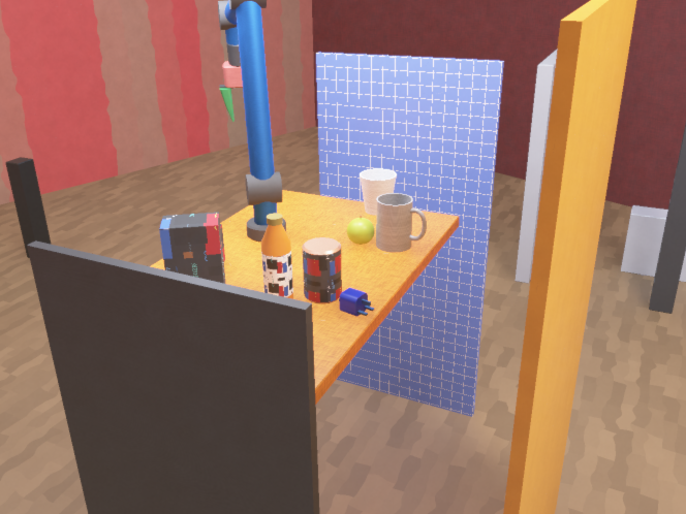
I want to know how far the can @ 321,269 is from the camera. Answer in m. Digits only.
1.25

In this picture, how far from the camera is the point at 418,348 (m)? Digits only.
2.25

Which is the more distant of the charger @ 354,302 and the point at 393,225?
point at 393,225

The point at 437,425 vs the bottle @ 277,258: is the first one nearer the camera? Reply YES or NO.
NO.

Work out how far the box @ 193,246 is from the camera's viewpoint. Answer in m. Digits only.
1.25

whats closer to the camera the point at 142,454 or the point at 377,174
point at 142,454

